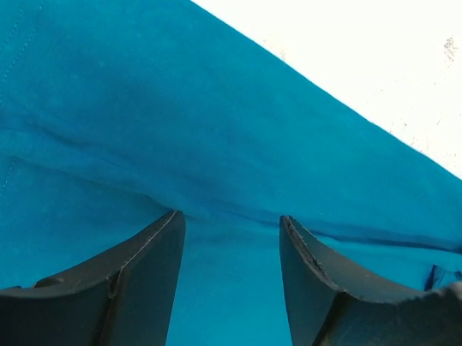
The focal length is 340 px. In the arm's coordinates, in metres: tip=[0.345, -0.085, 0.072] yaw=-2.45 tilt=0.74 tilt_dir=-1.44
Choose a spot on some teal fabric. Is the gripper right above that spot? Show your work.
Teal fabric: pixel (122, 107)
Where the gripper would land: (192, 188)
Offset right in the image ≈ -0.036 m
Offset up in the image ≈ 0.048 m
Image right, in the arm's axes = (cos(yaw), sin(yaw)) = (cos(-2.45), sin(-2.45)) = (-0.770, -0.638)
Image up, in the arm's axes = (-sin(yaw), cos(yaw)) = (0.638, -0.770)
Move = offset right × image right + offset up × image up = -0.036 × (-0.770, -0.638) + 0.048 × (0.638, -0.770) = (0.058, -0.014) m
Target = tip + move = (0.345, -0.085) + (0.058, -0.014) = (0.403, -0.099) m
Distance to move = √(0.058² + (-0.014)²) = 0.060 m
Lined up (within 0.02 m)? 0.060 ≥ 0.02, so no
